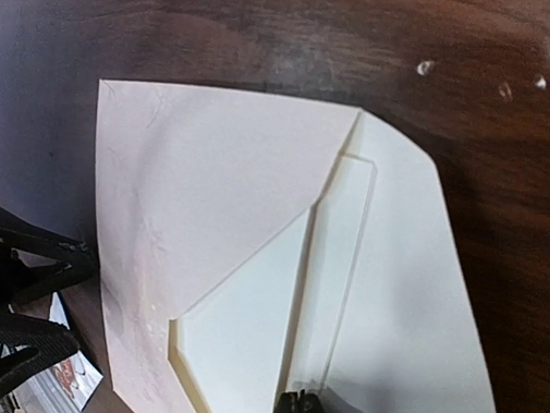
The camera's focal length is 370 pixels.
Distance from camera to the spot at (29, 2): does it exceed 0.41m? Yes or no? no
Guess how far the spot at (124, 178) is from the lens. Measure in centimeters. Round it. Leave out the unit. 13
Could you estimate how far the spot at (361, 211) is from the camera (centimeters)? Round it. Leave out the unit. 7
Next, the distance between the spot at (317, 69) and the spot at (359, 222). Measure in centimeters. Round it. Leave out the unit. 3
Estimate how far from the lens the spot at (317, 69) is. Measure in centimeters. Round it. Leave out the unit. 8
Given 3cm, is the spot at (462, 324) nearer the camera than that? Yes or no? no
